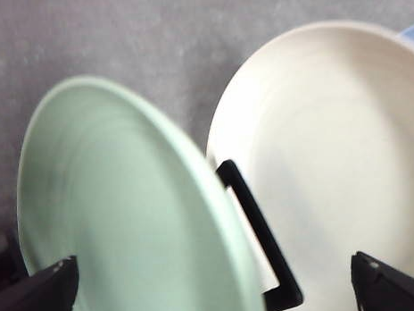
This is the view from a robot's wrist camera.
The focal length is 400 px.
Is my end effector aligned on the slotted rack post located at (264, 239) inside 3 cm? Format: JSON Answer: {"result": false}
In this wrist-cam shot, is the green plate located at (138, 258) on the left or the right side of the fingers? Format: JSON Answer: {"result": "left"}
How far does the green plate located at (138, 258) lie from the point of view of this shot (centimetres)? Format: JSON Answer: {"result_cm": 19.6}
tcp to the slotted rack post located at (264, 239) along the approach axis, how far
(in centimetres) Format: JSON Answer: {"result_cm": 13.5}
